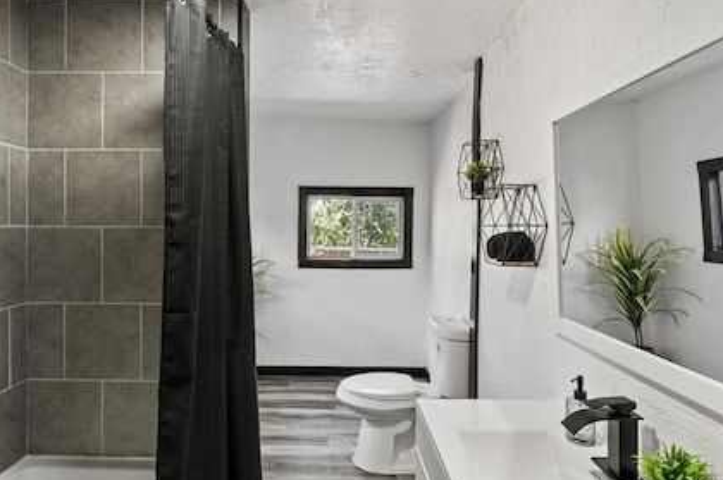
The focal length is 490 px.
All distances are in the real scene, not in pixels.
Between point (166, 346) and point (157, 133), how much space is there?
96 cm

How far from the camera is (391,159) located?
435 centimetres

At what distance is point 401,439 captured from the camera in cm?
290

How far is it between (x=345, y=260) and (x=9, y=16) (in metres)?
3.04

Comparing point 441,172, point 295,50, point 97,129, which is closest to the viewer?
point 97,129

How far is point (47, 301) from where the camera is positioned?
1.93m

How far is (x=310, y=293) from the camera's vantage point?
14.3 feet

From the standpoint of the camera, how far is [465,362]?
9.07 ft

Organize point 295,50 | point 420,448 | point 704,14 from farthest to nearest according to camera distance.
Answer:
point 295,50, point 420,448, point 704,14

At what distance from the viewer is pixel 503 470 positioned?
1363 mm

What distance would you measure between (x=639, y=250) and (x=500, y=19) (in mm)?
1338

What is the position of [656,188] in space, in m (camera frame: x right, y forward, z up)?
(0.68, 1.16, 0.12)

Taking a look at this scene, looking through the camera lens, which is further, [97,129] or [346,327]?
[346,327]

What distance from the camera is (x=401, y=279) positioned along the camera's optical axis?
4.40m

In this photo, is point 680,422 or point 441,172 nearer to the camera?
point 680,422

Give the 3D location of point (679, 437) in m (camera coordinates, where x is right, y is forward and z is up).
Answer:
(0.68, 1.10, -0.42)

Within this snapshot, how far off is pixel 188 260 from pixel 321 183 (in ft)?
10.0

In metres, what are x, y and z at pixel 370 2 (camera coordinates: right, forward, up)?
(0.04, 1.99, 0.98)

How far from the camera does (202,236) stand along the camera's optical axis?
143 cm

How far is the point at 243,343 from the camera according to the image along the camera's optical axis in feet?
5.79

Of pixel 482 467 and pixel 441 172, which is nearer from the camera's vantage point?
pixel 482 467

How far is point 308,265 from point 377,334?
861 mm

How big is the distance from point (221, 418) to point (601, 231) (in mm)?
1275
